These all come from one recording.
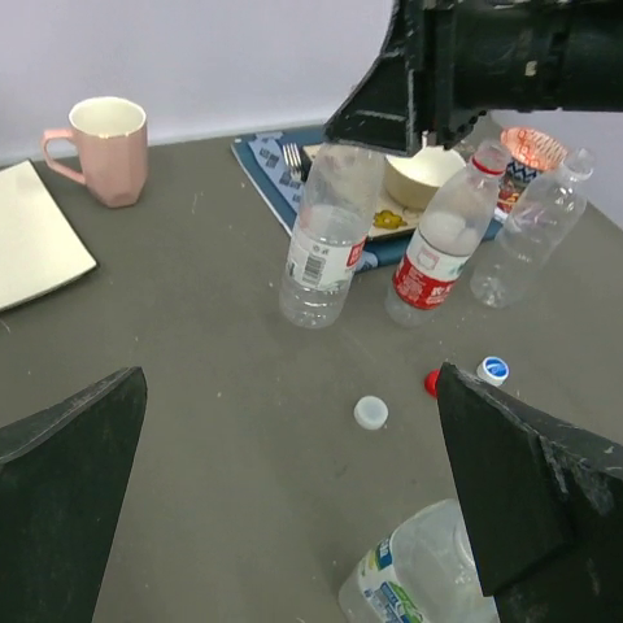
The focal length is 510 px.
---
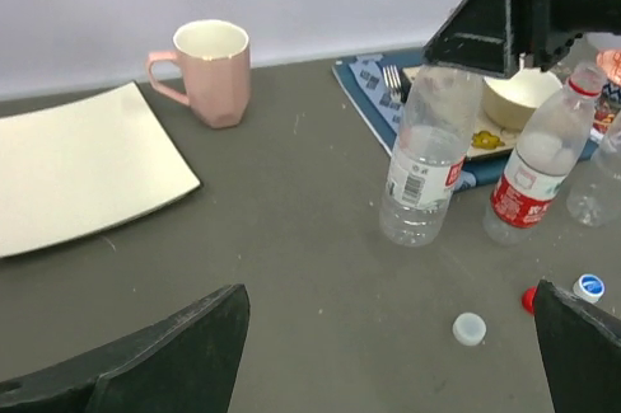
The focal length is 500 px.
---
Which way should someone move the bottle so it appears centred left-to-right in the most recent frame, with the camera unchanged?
Left.
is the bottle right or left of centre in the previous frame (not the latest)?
Right.
